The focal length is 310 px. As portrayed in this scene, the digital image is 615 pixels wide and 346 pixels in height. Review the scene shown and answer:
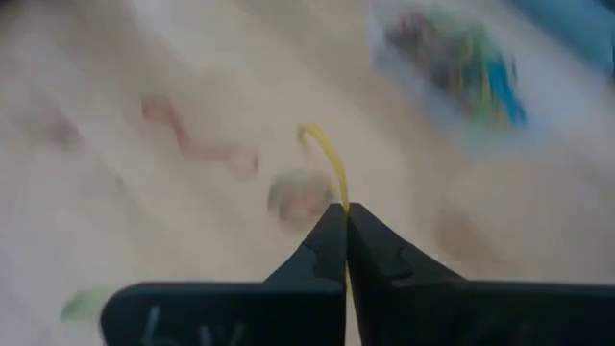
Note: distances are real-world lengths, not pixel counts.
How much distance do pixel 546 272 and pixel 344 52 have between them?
317 millimetres

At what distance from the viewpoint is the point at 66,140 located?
337mm

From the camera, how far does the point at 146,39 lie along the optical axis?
366mm

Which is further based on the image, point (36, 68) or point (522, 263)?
point (36, 68)

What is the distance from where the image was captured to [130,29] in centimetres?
36.9

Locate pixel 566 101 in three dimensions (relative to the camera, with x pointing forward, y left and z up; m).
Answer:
(0.355, -0.300, 0.081)

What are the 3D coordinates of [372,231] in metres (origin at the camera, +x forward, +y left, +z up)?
(0.083, -0.018, -0.016)

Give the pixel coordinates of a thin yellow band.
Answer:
(325, 158)

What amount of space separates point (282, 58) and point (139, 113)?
0.172m

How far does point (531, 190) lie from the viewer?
0.331 metres

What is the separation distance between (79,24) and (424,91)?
414mm

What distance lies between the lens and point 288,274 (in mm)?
61

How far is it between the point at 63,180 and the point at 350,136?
0.309 meters

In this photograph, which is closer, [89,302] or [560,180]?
[89,302]

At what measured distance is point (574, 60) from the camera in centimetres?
36.6

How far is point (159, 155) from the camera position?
1.099 feet

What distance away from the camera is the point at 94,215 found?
12.59 inches

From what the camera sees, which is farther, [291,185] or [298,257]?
[291,185]
